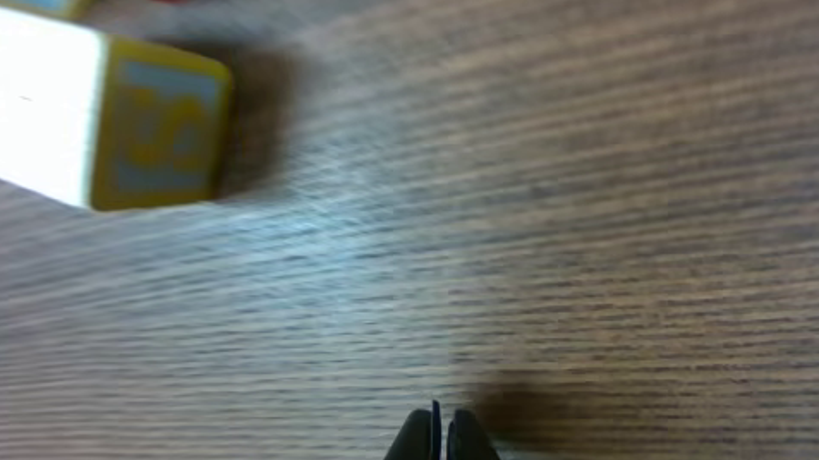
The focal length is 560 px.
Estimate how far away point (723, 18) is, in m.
0.085
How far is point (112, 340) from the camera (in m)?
0.134
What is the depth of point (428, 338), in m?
0.106
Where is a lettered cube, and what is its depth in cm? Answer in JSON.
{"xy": [91, 119], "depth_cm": 8.9}
